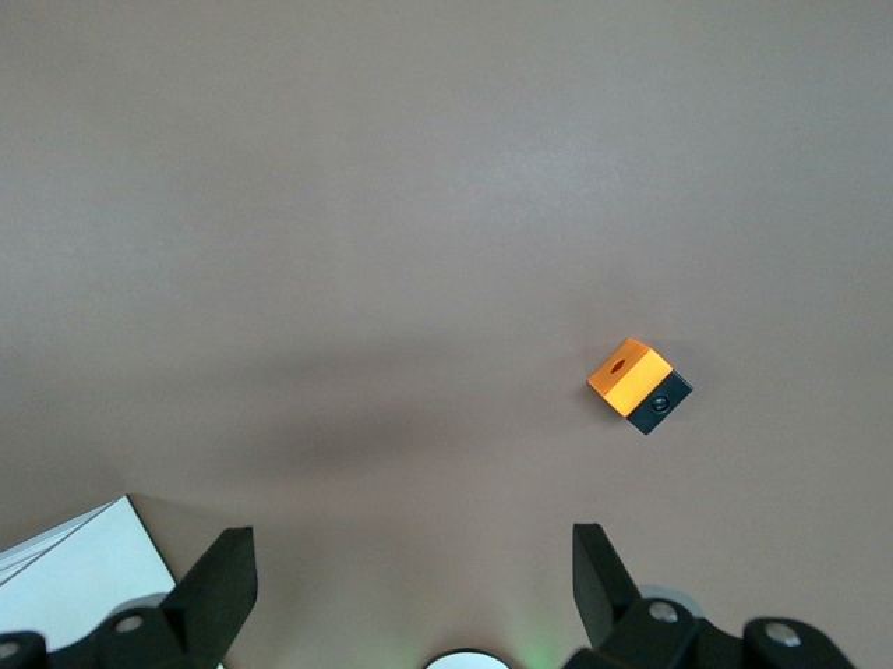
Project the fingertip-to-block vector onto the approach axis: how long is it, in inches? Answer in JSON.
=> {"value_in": 15.3}
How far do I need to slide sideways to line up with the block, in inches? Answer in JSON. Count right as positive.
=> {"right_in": 8.2}
